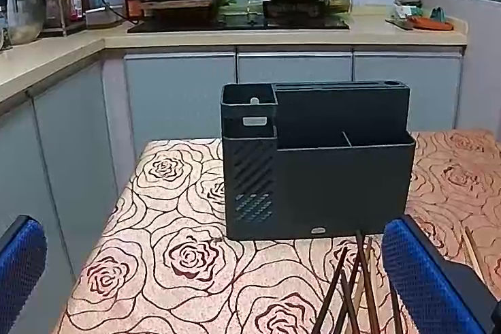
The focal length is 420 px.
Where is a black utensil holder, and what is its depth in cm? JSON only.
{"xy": [315, 158], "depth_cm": 42.0}
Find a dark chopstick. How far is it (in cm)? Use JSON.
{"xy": [338, 275], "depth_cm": 38.6}
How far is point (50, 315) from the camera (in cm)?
94.5
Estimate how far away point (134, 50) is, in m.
1.336
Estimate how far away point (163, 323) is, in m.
0.341
